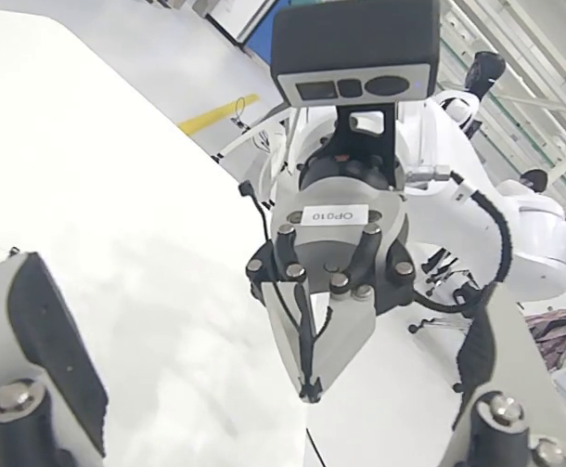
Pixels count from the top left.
Q1. distance from camera to the spot at pixel (180,39), in cm? Just the number.
A1. 422

Q2. When you look at this picture and think about how far things are from the camera, which would you say is nearer, the spot at pixel (397,327) or the spot at pixel (508,137)?
A2. spot at pixel (397,327)

Q3. Looking at this photo, would you say the spot at pixel (137,194) is nearer to the camera than the spot at pixel (250,9)? Write 1 for yes and 0 for no.
A3. 1

Q4. For the log: distance between the spot at pixel (137,194) and the spot at pixel (508,137), in cm? Just the number.
A4. 550

Q5. the depth at the spot at pixel (399,291), in cm? Just the number.
A5. 21

Q6. the depth at the spot at pixel (349,172), in cm? Just the number.
A6. 26

